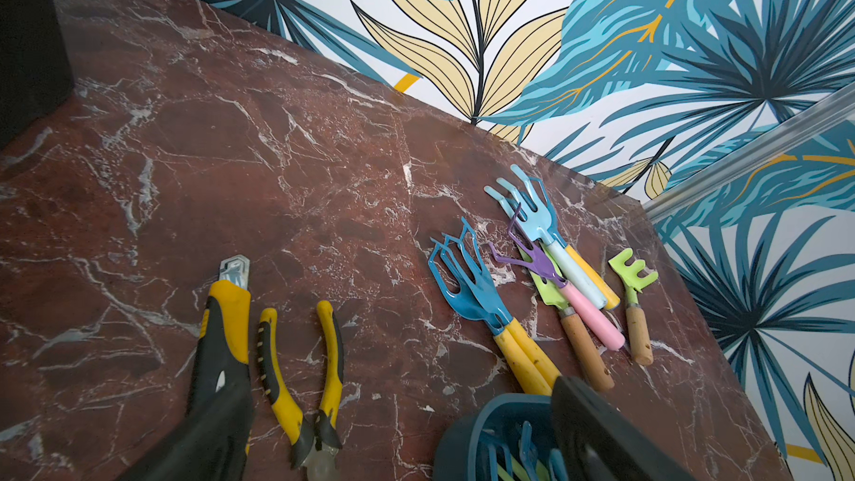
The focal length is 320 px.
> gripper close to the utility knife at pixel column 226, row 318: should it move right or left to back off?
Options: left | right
right
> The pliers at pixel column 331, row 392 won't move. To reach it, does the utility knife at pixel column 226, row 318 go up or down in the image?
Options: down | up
down
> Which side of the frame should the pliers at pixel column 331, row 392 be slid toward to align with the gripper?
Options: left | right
right
